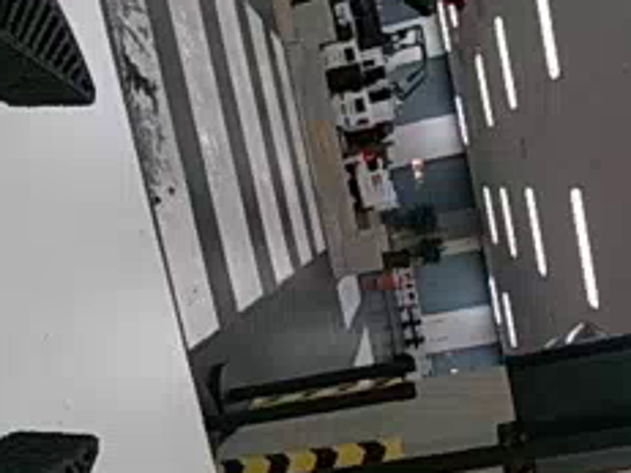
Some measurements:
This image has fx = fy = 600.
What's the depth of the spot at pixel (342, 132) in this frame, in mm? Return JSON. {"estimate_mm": 9712}
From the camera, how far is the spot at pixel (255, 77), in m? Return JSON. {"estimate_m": 4.671}
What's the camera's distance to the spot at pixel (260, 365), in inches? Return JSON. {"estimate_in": 132.7}
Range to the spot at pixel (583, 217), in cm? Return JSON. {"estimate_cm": 601.9}
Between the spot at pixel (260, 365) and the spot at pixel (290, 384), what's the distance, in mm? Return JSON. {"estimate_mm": 728}
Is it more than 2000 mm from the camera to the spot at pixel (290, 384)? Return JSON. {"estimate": true}
